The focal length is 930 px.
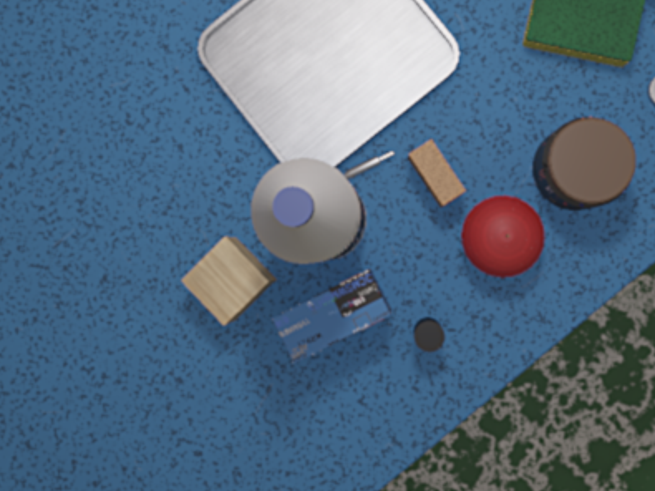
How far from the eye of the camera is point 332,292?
3.009 feet

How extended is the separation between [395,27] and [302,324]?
33.6 centimetres

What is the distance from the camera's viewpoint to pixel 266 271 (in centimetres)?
98.6

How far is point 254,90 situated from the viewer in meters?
1.004

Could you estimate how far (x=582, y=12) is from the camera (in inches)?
37.22

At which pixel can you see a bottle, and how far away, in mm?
[307,211], 690 mm

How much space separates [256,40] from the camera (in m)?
1.004

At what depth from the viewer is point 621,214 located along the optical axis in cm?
97.6

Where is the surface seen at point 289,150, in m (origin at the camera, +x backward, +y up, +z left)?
(-1.001, 0.103, 0.041)

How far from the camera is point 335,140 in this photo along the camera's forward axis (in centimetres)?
99.7

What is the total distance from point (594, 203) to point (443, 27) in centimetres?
24.8

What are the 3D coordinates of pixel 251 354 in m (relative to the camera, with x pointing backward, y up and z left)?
(-1.007, -0.117, 0.082)

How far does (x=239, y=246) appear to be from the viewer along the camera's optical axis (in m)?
0.973

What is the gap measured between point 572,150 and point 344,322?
27.6 cm
